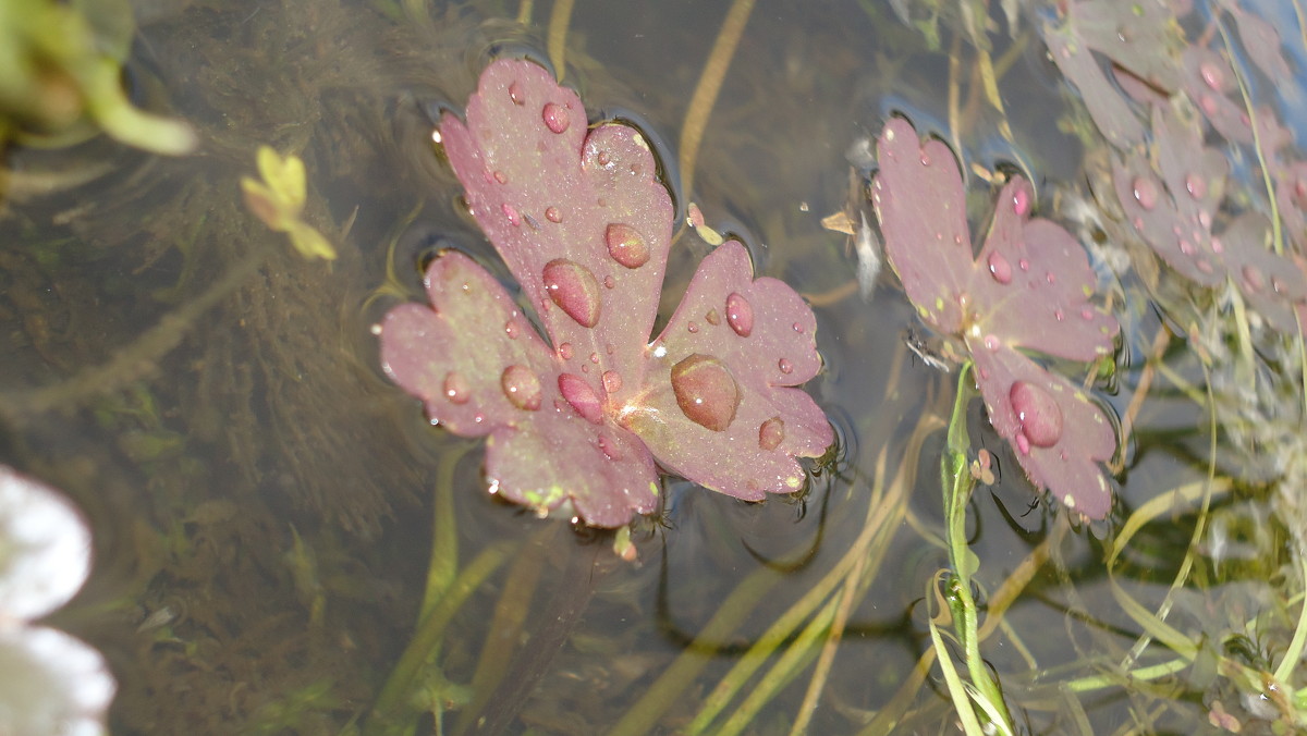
[INFO] depth of the blurred green plant near <283, 201> (mm): 75
[INFO] measured depth of the floating plant debris near <600, 323> (mm): 79
[INFO] the spot at <742, 68> observed depth (mm): 94
